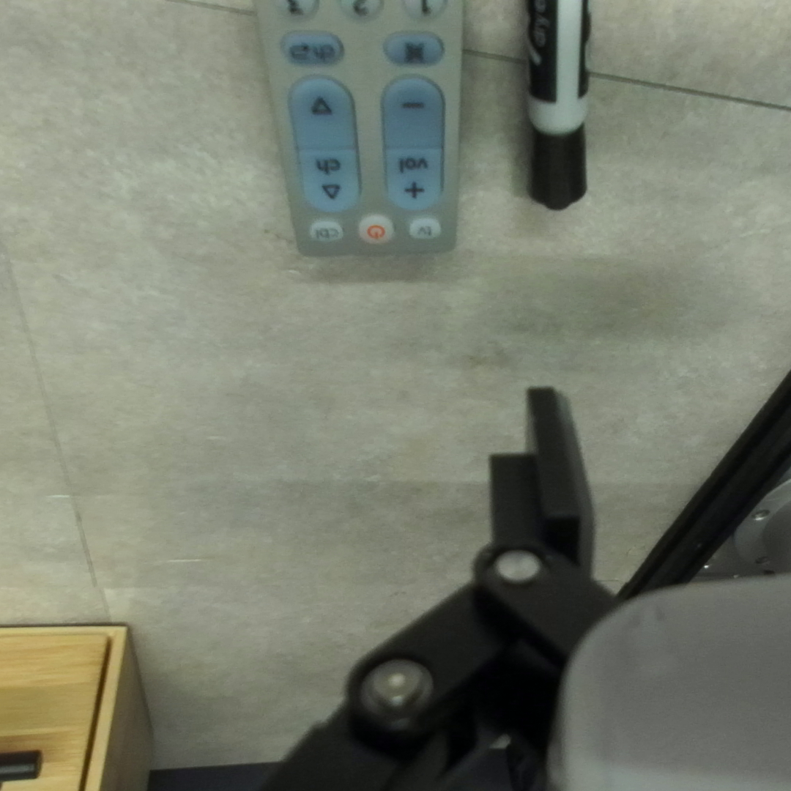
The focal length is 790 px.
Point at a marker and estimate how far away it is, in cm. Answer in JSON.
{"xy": [562, 185], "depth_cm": 22.9}
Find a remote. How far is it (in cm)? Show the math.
Location: (362, 53)
Opposite edges: (277, 127), (458, 127)
Apparent size = 458 - 277 = 181 px
Actual size ≈ 4.6 cm
Distance from the camera = focal length × actual size / apparent size = 790 × 4.6 / 181 = 20.1 cm
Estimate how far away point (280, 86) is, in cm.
19.0
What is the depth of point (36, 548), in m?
0.370
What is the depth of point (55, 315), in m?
0.264
